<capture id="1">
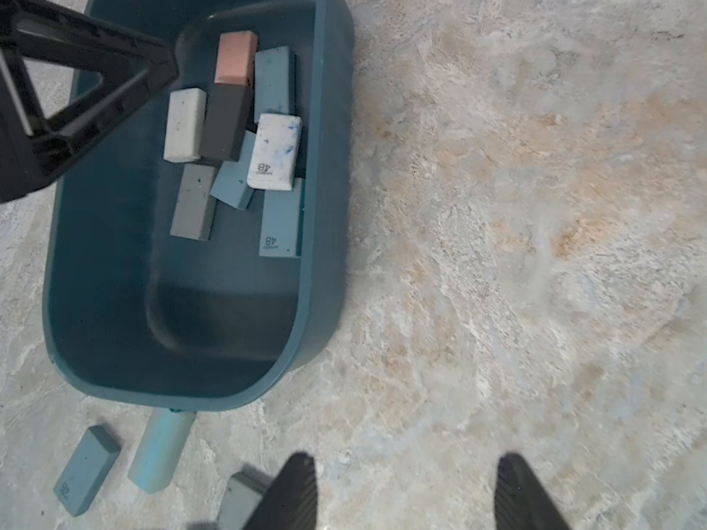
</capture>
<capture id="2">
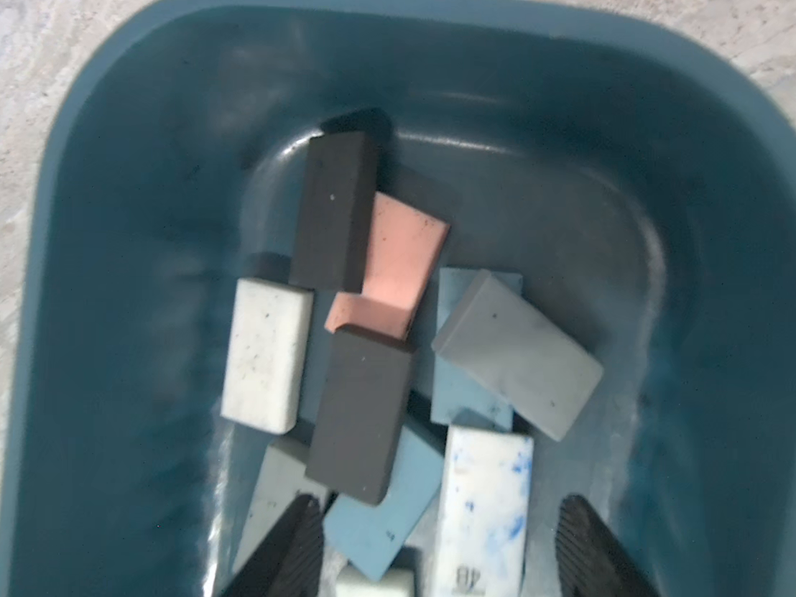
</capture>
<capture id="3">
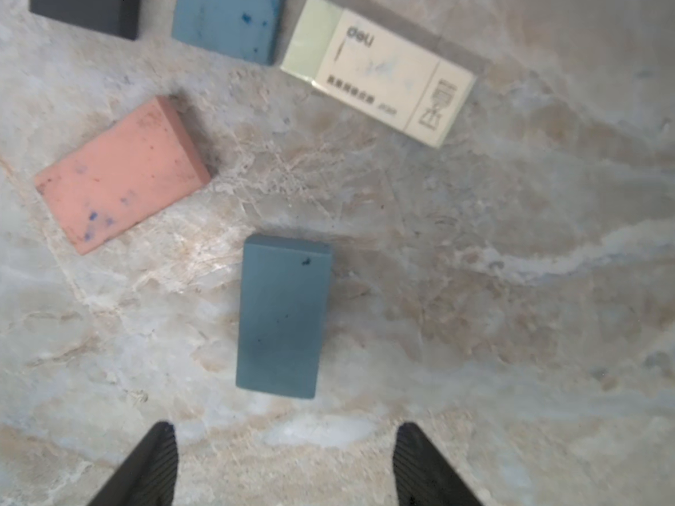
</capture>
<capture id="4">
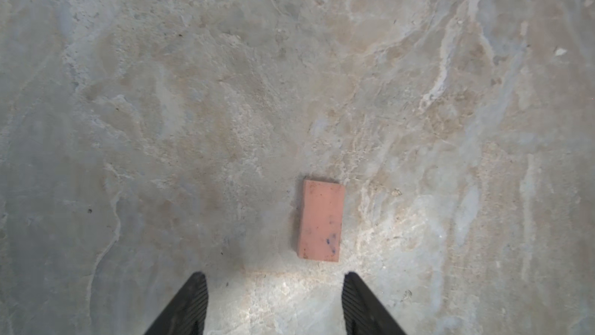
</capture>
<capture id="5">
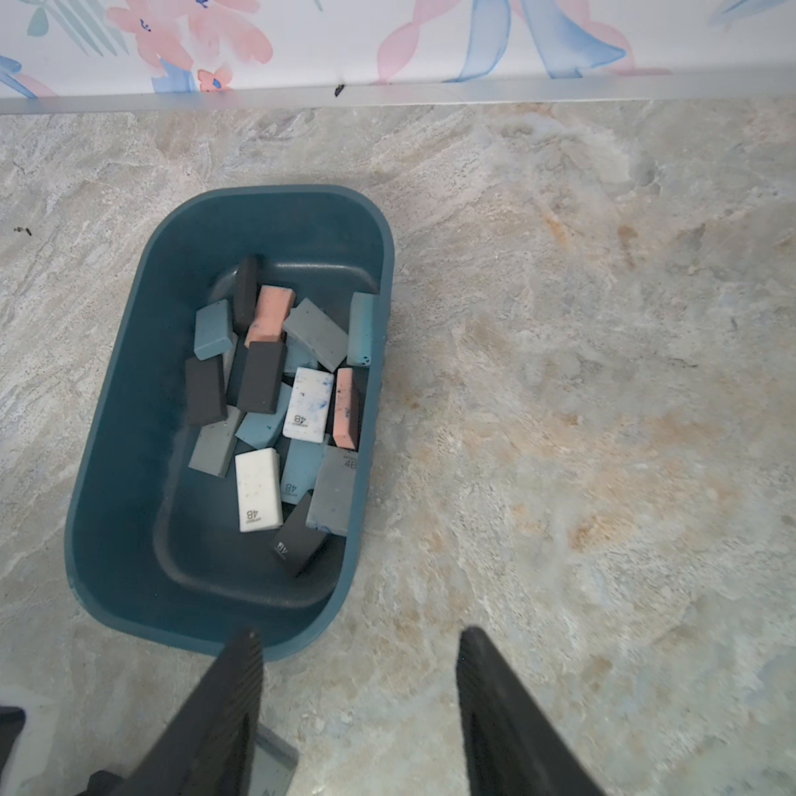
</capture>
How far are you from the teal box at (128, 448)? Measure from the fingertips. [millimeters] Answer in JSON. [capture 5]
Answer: {"answer_mm": 232}
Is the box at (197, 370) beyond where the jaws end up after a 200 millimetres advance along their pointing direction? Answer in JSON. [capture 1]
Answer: {"answer": false}
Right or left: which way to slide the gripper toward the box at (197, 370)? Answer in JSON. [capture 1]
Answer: {"answer": "left"}
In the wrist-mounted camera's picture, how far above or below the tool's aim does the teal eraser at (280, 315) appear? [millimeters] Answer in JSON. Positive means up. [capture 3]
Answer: {"up_mm": 17}
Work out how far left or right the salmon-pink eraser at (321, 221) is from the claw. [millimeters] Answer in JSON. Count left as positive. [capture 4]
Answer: {"left_mm": -27}
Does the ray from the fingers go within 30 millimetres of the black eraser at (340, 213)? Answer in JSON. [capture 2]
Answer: {"answer": false}
